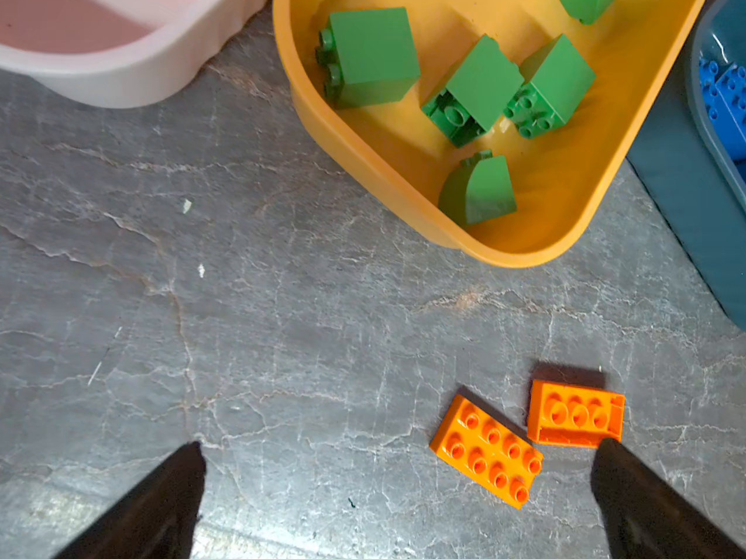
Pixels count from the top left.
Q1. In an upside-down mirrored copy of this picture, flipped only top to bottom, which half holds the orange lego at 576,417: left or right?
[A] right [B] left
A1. [A]

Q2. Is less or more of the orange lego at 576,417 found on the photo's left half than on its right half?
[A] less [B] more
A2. [A]

